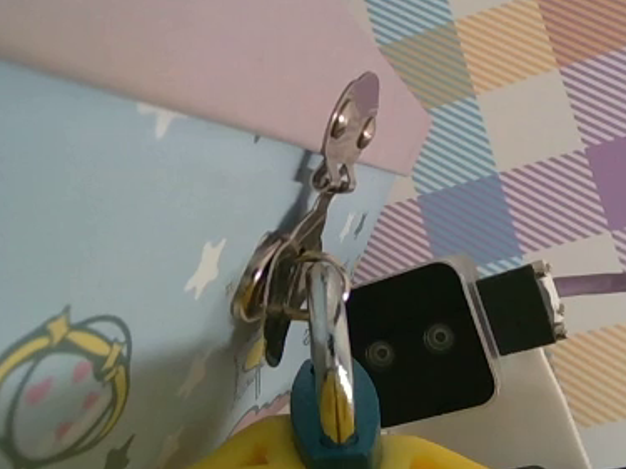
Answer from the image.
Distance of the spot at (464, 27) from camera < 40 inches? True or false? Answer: True.
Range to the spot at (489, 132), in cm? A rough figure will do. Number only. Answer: 68
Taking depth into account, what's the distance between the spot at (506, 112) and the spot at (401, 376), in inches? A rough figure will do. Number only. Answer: 22
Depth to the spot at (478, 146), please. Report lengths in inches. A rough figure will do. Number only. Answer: 27
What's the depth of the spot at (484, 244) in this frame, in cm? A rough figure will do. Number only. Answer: 67
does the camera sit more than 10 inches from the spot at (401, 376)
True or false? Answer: False.
